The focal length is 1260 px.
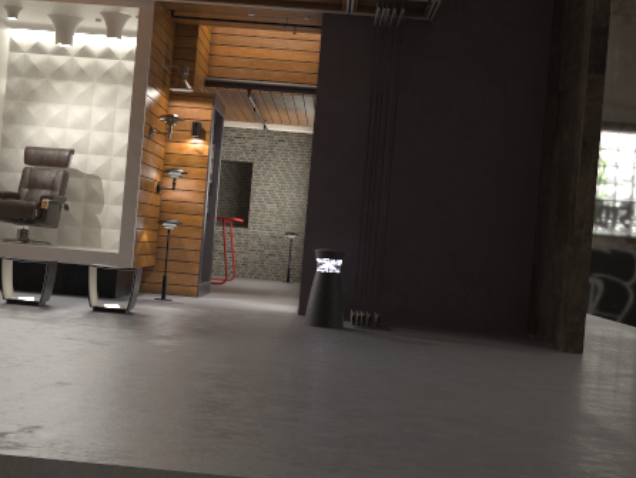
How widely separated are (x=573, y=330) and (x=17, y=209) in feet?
19.4

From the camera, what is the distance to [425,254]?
496 inches

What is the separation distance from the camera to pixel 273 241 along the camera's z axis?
22048 millimetres

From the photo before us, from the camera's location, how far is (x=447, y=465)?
14.9 feet

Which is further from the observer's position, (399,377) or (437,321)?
(437,321)

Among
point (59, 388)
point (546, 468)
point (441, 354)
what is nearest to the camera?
point (546, 468)

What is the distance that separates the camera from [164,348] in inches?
311

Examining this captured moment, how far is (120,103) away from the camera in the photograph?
14.2 m

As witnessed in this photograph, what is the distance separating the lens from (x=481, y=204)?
1260 cm

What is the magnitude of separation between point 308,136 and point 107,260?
9945mm

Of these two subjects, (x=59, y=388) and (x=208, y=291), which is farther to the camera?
(x=208, y=291)

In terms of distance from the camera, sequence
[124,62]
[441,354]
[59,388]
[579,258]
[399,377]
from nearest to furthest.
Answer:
1. [59,388]
2. [399,377]
3. [441,354]
4. [579,258]
5. [124,62]

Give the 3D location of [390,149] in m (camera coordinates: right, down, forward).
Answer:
(0.67, -0.84, 11.83)

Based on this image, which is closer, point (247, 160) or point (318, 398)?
point (318, 398)

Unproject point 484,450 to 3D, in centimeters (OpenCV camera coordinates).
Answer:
(64, 82, 497)

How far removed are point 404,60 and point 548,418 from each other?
276 inches

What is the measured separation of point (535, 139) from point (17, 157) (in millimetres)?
5771

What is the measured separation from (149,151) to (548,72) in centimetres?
412

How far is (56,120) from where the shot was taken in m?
14.2

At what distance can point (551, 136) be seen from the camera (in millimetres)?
12106

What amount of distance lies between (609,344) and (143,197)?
4.82 metres

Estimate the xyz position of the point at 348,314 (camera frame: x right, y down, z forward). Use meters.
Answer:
(0.30, 0.75, 12.62)

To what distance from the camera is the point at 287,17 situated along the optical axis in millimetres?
13271
